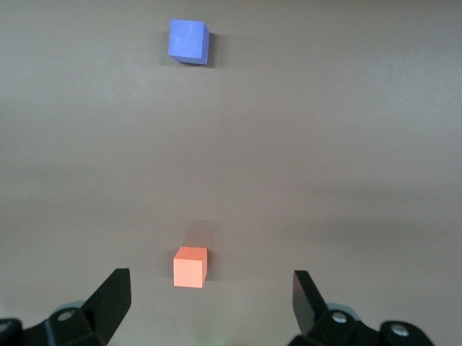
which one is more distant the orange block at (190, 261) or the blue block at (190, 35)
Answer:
That's the orange block.
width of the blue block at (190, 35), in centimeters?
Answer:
My estimate is 6.8 cm.
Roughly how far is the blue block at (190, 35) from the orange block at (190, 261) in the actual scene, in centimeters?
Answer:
They're about 43.1 cm apart.
